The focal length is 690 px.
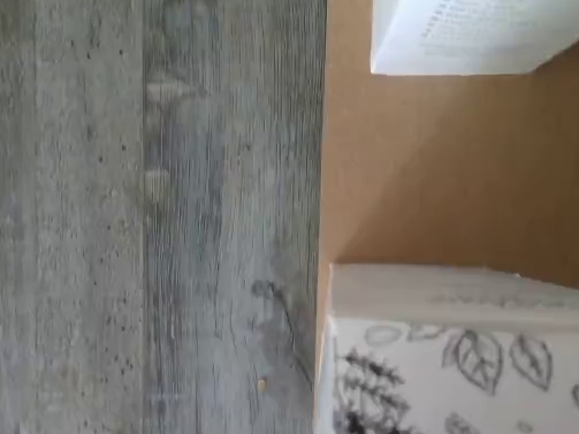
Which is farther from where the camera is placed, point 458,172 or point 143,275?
point 143,275

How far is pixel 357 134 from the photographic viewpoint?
11.47 inches

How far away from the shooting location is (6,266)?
0.365 metres

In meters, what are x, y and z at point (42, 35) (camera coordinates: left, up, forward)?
(0.126, 0.092, 0.363)

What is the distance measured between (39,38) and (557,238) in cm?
26.9

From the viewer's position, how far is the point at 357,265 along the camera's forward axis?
279 mm

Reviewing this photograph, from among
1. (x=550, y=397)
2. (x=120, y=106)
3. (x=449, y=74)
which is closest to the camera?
(x=550, y=397)

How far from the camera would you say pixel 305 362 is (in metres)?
0.364

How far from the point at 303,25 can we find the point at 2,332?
22.3cm

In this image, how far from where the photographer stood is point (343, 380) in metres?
0.108

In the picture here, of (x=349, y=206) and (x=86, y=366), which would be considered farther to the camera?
(x=86, y=366)

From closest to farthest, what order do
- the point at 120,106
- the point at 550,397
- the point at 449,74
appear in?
1. the point at 550,397
2. the point at 449,74
3. the point at 120,106

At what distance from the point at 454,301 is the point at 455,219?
0.168m

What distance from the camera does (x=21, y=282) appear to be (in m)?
0.365

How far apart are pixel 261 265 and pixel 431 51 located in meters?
0.158

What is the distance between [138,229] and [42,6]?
12.3 cm

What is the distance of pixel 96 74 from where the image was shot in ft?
1.192

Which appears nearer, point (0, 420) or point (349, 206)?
point (349, 206)

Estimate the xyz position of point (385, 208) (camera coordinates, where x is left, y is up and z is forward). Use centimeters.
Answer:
(-4.0, 0.3, 29.1)

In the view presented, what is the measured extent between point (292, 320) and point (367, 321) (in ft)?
0.850

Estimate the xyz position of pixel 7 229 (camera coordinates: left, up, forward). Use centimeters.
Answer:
(14.6, -0.7, 36.5)

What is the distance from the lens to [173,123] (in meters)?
0.363

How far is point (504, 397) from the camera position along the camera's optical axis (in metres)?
0.104
